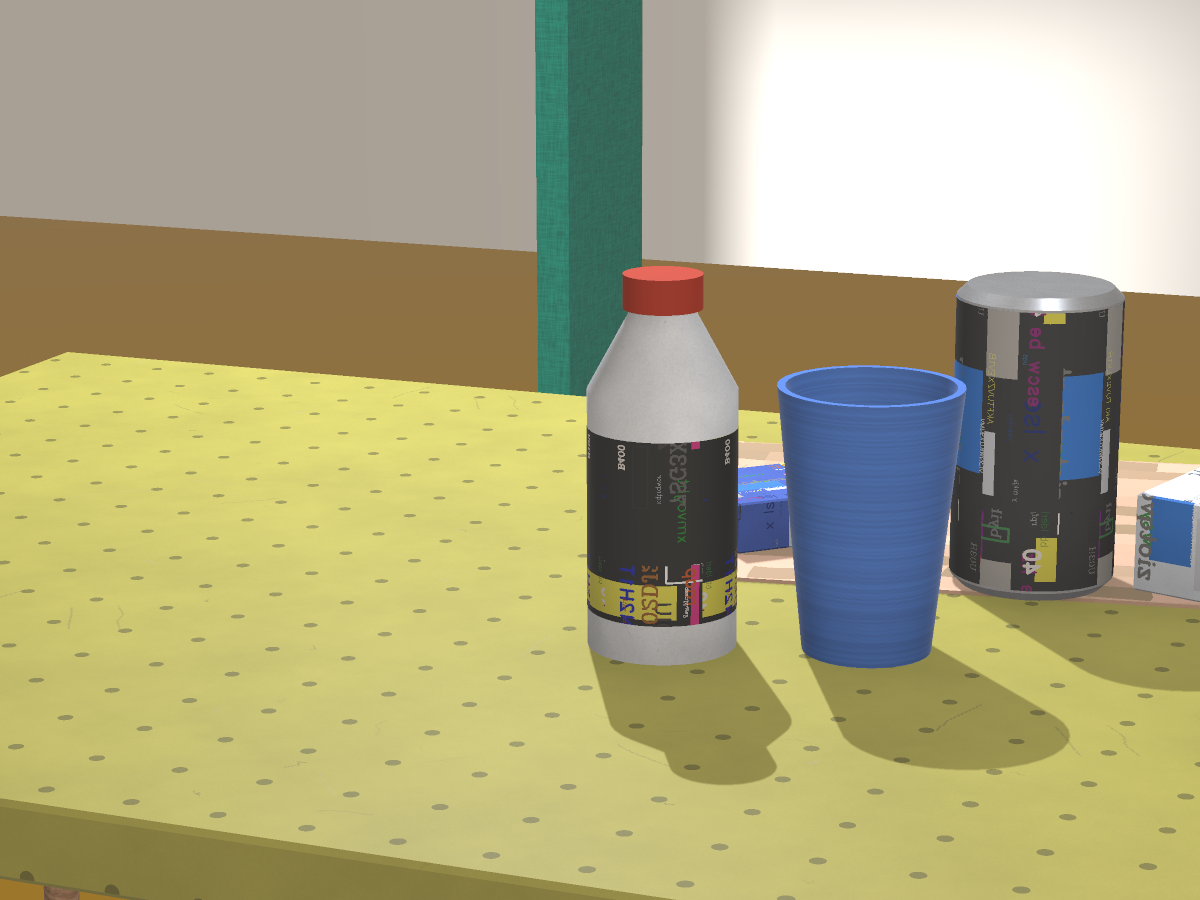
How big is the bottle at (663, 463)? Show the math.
True size ~ 14.8 cm
Endpoints: (663, 266), (663, 664)
Size in pixels = 664 - 266 = 398 px
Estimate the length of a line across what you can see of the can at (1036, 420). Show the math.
True size ~ 13.2 cm
Endpoints: (1032, 600), (1041, 271)
Size in pixels = sqrt((1041 - 1032)**2 + (600 - 271)**2) = 329 px
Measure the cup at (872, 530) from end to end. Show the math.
True size ~ 11.7 cm
Endpoints: (872, 366), (872, 667)
Size in pixels = 667 - 366 = 301 px
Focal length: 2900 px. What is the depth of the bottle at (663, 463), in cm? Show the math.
Distance from the camera = focal length * true size / size in pixels = 2900 * 14.8 / 398 = 107.8 cm
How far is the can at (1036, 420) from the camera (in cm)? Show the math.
Distance from the camera = focal length * true size / size in pixels = 2900 * 13.2 / 329 = 116.4 cm
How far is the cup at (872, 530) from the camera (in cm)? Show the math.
Distance from the camera = focal length * true size / size in pixels = 2900 * 11.7 / 301 = 112.7 cm
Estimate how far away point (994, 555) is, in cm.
114.6
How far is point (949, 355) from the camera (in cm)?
518.1
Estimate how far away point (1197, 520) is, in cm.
113.9
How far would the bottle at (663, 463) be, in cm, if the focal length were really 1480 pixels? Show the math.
Distance from the camera = focal length * true size / size in pixels = 1480 * 14.8 / 398 = 55.0 cm
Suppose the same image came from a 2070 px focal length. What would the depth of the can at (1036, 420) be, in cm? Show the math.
Distance from the camera = focal length * true size / size in pixels = 2070 * 13.2 / 329 = 83.1 cm
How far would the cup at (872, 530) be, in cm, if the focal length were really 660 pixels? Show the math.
Distance from the camera = focal length * true size / size in pixels = 660 * 11.7 / 301 = 25.7 cm
